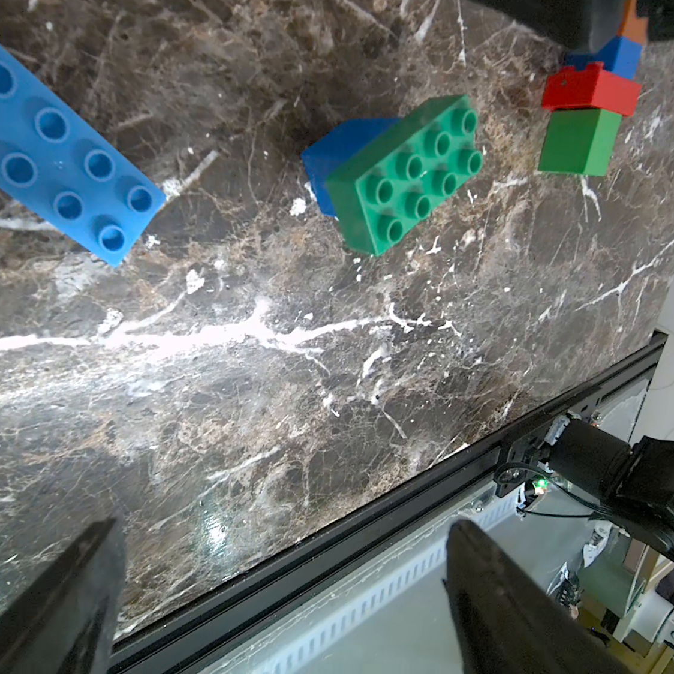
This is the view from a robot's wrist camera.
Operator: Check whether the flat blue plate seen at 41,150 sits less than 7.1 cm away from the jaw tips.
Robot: No
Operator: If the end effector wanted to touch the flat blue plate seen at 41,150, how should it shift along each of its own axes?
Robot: Left 7.4 cm, up 7.4 cm and forward 7.1 cm
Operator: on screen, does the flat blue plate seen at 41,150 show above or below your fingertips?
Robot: Above
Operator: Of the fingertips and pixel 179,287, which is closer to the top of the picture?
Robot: Pixel 179,287
